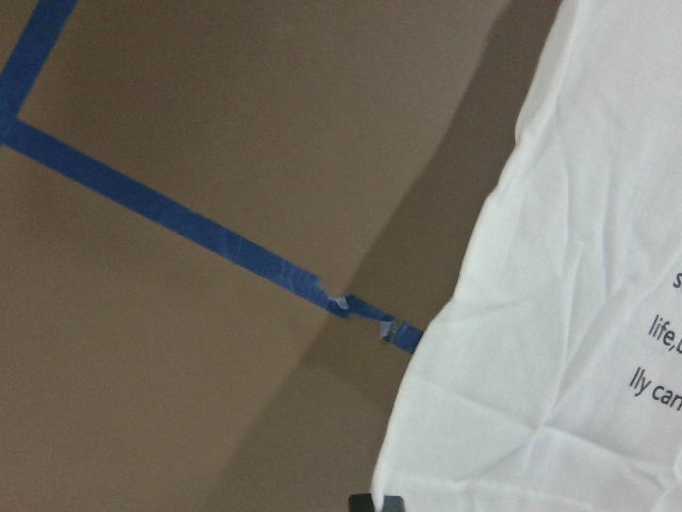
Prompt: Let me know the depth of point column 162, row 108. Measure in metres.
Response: Close to 0.172 metres.

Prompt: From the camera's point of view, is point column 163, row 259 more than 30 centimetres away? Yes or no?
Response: no

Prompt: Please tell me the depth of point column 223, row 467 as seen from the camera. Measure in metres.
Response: 0.195 metres, roughly.

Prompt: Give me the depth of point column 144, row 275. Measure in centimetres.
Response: Looks like 17.9 centimetres.

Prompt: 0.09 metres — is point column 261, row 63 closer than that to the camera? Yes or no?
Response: no

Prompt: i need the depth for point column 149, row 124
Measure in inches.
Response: Roughly 6.8 inches from the viewpoint.

